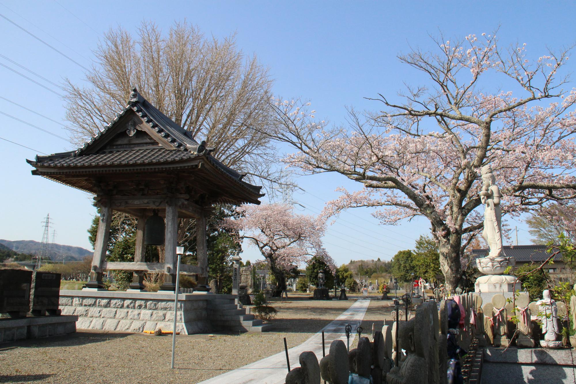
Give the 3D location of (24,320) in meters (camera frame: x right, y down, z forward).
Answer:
(-5.85, 2.85, 8.63)

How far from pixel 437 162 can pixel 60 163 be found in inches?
637

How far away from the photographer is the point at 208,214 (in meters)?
13.7

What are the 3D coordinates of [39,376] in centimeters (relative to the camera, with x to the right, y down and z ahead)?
(-372, 275, 581)

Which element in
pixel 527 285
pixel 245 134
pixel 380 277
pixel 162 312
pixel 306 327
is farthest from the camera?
pixel 380 277

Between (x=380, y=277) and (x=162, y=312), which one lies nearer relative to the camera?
(x=162, y=312)

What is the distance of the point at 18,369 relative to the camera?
6102 millimetres

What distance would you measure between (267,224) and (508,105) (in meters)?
19.7

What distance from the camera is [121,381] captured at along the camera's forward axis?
19.0 ft

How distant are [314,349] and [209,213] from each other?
667cm

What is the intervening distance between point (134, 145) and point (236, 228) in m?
19.8

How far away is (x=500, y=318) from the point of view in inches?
290

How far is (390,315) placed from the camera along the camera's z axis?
16125 millimetres

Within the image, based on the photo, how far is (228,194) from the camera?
13.8m

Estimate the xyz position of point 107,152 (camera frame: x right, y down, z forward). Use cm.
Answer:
(-567, -125, 1222)

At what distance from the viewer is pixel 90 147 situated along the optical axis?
1222 centimetres

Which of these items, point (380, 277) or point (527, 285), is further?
point (380, 277)

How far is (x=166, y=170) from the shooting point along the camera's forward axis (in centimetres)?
1088

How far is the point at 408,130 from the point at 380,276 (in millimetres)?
57523

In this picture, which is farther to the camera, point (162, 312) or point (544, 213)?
point (544, 213)

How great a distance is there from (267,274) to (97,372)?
31.3m

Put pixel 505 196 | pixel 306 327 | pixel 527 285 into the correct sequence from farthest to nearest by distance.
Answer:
pixel 505 196, pixel 306 327, pixel 527 285

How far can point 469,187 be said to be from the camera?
16625 mm
